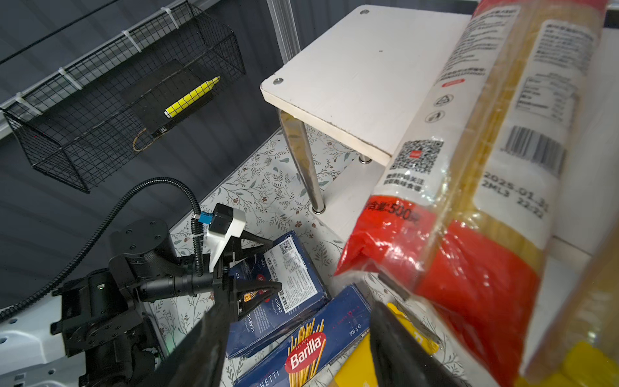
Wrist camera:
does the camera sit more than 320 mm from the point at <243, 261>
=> yes
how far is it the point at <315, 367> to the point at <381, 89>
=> A string stretched from the point at <315, 367> to the point at <381, 89> would measure 398 mm.
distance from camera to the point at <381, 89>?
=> The camera is separated from the point at <381, 89> by 208 mm.
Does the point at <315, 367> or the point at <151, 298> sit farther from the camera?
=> Comparing the point at <151, 298> and the point at <315, 367>, the more distant object is the point at <315, 367>.
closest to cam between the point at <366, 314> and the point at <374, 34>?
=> Of the point at <366, 314> and the point at <374, 34>, the camera is closer to the point at <374, 34>.
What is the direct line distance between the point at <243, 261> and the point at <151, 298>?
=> Measured in 3D, the distance from the point at <243, 261> to the point at <151, 298> is 166 mm.
